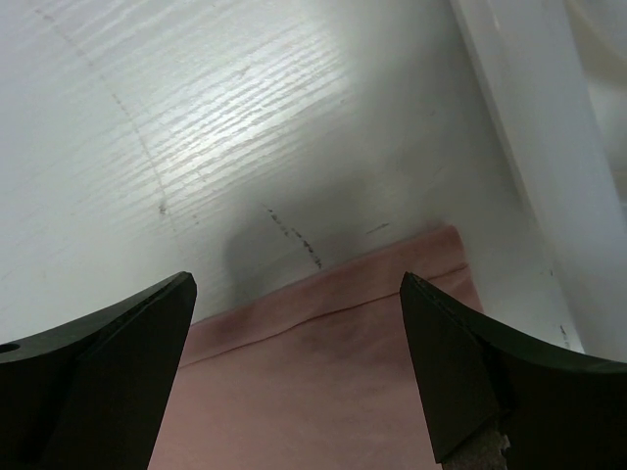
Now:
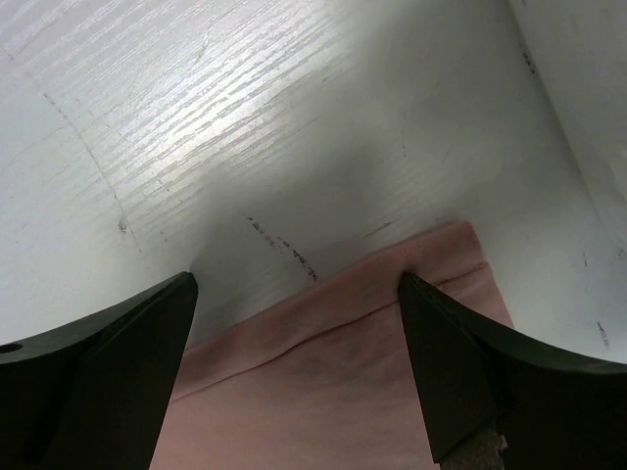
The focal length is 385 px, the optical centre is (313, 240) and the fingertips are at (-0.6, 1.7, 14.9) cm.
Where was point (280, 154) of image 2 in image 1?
[301, 158]
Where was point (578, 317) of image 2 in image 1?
[544, 319]
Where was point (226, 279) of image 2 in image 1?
[245, 261]
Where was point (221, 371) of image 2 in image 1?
[233, 341]
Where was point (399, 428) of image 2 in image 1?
[382, 408]
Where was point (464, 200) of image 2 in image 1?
[450, 209]
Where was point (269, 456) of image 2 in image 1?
[266, 424]
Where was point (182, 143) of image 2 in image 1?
[220, 143]
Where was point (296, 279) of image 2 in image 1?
[304, 265]
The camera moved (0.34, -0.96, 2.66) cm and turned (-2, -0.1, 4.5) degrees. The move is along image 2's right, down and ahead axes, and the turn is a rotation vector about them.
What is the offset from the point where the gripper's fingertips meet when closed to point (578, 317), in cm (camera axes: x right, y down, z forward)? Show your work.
In image 1: (544, 319)
Lens distortion: small
With the camera's turn undone = (544, 319) rotated by (2, 0.1, -4.5) degrees = (549, 287)
Disparity in y = 287 − 317 = -30 px
Pixels from centre = 287 − 240 = 47 px
Depth = (focal length × move down − pixels from centre × move ahead) / disparity = (385 × (-0.96) − 47 × 2.66) / (-30) = (-369.6 − 125.02) / (-30) = -494.62 / (-30) = 16.5 cm
Right of the camera = (x − centre x) × depth / focal length = (578 − 313) × 16.5 / 385 = 11.4 cm
Down from the camera = (y − centre y) × depth / focal length = (317 − 240) × 16.5 / 385 = 3.3 cm
Offset = (right, down, depth) − fingertips = (11.4, 3.3, 16.5) − (-0.6, 1.7, 14.9) = (12.0, 1.6, 1.6) cm
Between the fingers? no
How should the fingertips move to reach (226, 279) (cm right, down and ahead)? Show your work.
In image 1: (245, 261)
Lens distortion: small
With the camera's turn undone = (245, 261) rotated by (2, 0.1, -4.5) degrees = (247, 253)
Disparity in y = 253 − 279 = -26 px
Pixels from centre = 253 − 240 = 13 px
Depth = (focal length × move down − pixels from centre × move ahead) / disparity = (385 × (-0.96) − 13 × 2.66) / (-26) = (-369.6 − 34.58) / (-26) = -404.18 / (-26) = 15.5 cm
Right of the camera = (x − centre x) × depth / focal length = (226 − 313) × 15.5 / 385 = -3.5 cm
Down from the camera = (y − centre y) × depth / focal length = (279 − 240) × 15.5 / 385 = 1.6 cm
Offset = (right, down, depth) − fingertips = (-3.5, 1.6, 15.5) − (-0.6, 1.7, 14.9) = (-2.9, -0.1, 0.6) cm
Between the fingers? maybe
